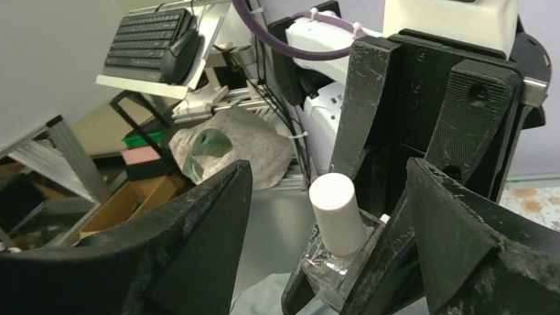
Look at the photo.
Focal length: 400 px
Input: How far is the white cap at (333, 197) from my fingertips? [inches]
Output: 0.7 inches
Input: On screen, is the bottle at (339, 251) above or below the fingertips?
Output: below
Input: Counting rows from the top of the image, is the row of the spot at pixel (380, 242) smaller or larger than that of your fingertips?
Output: larger
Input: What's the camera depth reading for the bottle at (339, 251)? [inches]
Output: 5.7 inches
